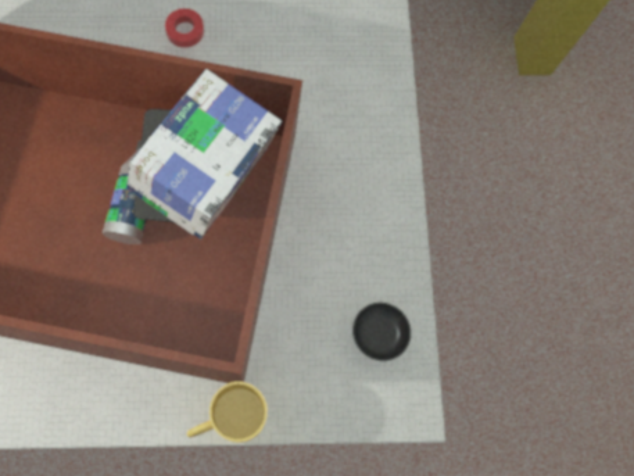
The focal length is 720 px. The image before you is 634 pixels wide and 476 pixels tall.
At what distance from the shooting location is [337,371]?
40.48 inches

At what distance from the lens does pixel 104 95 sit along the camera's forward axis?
1.090m

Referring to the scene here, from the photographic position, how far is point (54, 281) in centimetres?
102.6

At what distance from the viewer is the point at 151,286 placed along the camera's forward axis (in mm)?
1037

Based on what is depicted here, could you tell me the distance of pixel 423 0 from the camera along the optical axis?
230.9cm

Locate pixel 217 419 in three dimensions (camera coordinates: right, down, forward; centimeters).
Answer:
(-13.9, 25.2, 99.1)

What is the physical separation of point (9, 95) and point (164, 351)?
1.768 feet

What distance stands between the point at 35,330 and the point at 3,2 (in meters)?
0.621

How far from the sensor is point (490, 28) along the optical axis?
2.299 m

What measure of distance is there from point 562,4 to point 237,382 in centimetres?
149.3

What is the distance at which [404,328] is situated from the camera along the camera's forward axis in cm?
104.4

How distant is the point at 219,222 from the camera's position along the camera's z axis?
1073 millimetres

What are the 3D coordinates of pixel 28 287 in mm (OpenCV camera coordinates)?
(-420, 73, 1020)

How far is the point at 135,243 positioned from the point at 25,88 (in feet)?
1.058

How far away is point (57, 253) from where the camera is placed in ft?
3.407

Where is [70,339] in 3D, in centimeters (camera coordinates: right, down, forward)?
(-29.7, 12.2, 84.6)
